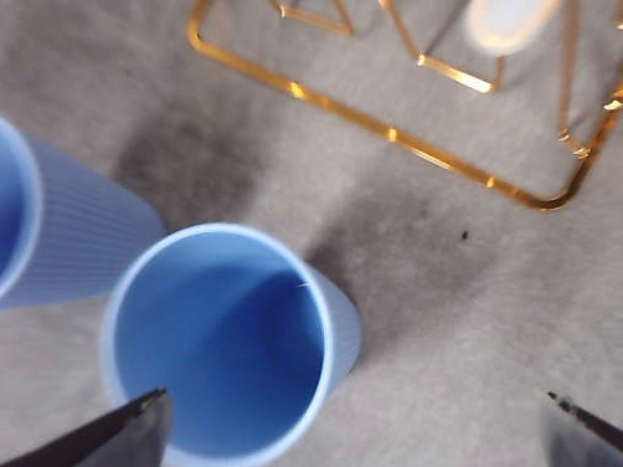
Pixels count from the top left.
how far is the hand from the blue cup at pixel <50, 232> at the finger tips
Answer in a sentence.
The blue cup at pixel <50, 232> lies roughly 0.157 metres from the fingertips.
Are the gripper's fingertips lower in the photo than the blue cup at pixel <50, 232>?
Yes.
